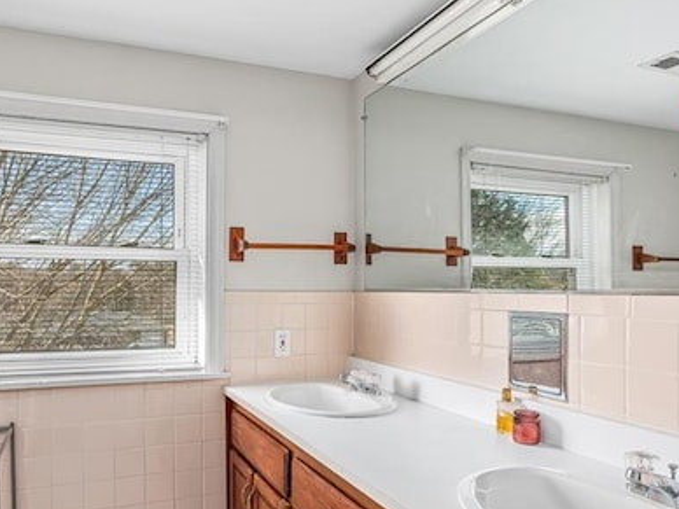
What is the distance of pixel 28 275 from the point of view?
188cm

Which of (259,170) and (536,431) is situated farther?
(259,170)

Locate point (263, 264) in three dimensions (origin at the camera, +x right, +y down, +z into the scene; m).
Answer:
(-0.32, 0.05, 2.21)

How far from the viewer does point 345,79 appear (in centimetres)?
246

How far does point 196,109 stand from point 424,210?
0.98m

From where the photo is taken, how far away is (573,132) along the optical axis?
1.47 meters

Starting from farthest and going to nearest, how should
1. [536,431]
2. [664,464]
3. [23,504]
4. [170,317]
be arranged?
[170,317] → [23,504] → [536,431] → [664,464]

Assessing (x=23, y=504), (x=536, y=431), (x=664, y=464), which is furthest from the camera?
(x=23, y=504)

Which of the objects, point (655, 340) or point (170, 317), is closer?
point (655, 340)

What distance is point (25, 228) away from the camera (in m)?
1.88

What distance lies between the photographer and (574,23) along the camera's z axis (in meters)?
1.48

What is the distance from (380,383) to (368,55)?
1.30 m

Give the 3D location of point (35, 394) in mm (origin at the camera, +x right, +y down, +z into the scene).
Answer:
(-1091, 502, 1784)

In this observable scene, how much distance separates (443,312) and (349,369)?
65 centimetres

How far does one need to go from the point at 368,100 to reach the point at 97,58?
1110 millimetres

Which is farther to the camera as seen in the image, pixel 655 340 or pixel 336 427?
pixel 336 427

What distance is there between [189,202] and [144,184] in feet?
0.63

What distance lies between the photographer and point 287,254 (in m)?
2.26

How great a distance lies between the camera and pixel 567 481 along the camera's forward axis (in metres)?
1.15

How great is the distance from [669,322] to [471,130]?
876 mm

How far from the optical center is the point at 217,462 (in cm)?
206

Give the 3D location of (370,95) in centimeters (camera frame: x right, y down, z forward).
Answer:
(12, -67, 237)

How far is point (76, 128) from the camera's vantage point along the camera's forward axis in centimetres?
195
